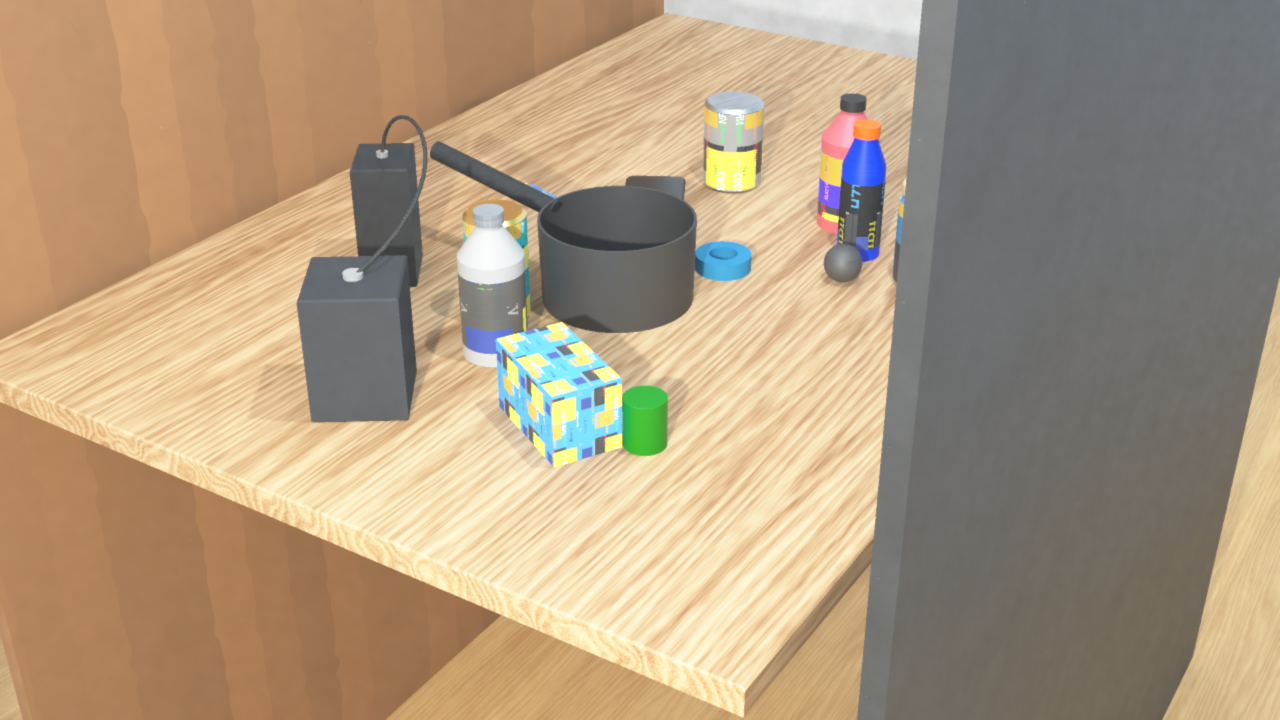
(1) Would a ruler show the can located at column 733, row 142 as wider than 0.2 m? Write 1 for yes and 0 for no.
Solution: 0
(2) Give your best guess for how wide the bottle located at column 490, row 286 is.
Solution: about 0.06 m
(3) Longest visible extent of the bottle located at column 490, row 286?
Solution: about 0.17 m
